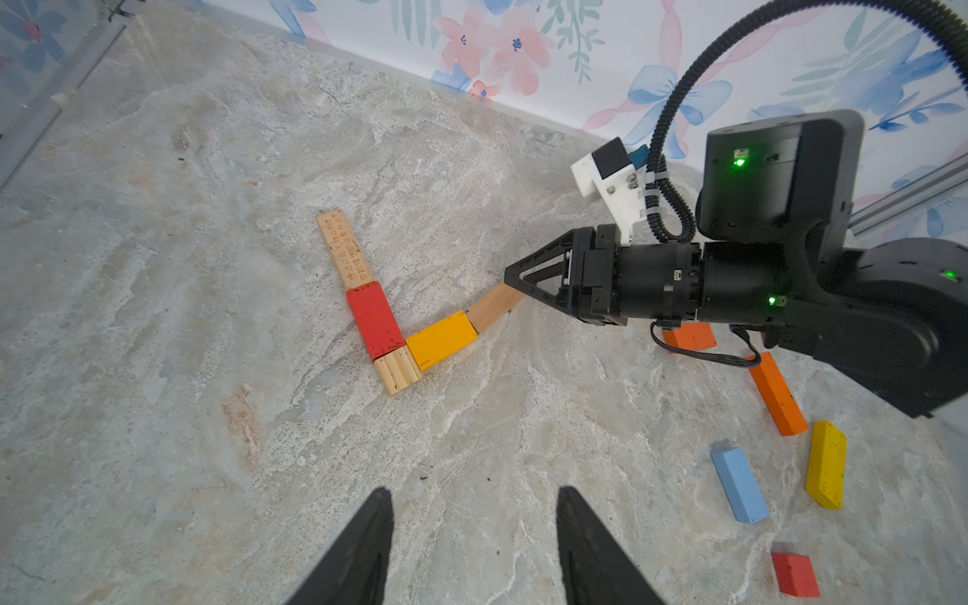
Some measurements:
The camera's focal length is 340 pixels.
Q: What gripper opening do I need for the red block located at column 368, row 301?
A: 2.9 cm
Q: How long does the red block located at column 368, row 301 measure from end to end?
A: 6.0 cm
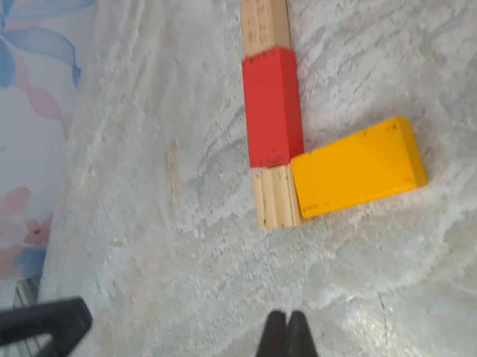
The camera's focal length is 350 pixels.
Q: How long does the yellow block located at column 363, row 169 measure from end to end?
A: 6.2 cm
